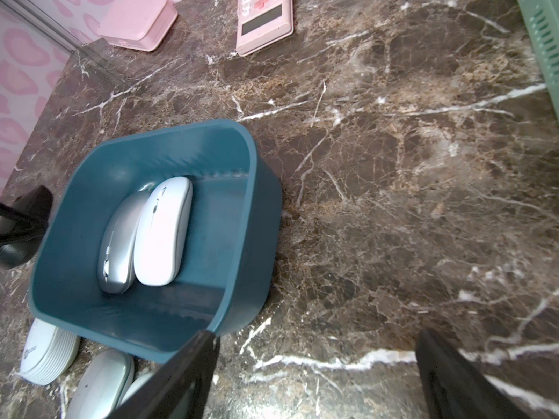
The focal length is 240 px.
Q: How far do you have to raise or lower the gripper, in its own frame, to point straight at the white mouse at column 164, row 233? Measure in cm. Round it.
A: The up/down offset of the white mouse at column 164, row 233 from the tool axis, in gripper coordinates, is 4 cm down.
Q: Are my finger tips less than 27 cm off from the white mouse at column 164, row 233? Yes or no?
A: yes
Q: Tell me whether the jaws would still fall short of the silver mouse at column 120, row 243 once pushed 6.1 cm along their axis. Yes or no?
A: yes
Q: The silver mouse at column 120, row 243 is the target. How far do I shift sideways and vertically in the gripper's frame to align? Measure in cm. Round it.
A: It's 21 cm left and 6 cm down in the gripper's frame.
